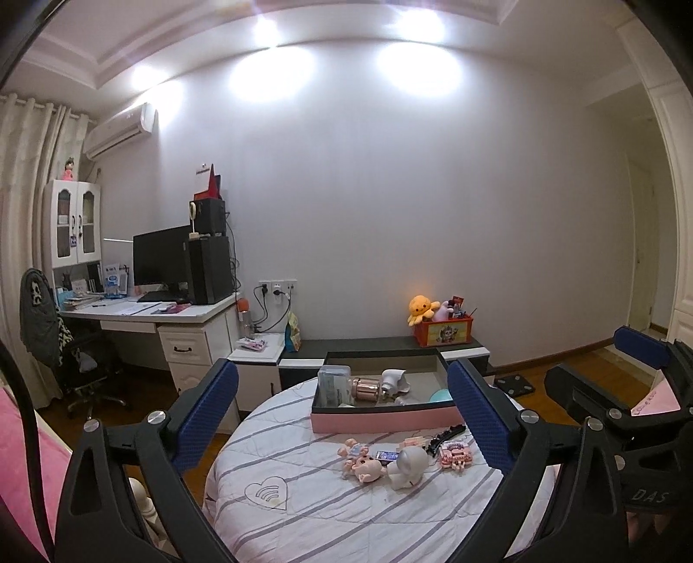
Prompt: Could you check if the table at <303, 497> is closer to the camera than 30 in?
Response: yes

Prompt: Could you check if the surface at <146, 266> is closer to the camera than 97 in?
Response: yes

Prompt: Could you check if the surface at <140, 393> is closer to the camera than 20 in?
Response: no

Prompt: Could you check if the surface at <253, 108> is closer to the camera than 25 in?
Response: no

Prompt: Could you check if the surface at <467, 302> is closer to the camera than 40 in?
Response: no

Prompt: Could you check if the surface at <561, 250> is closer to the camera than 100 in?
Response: yes

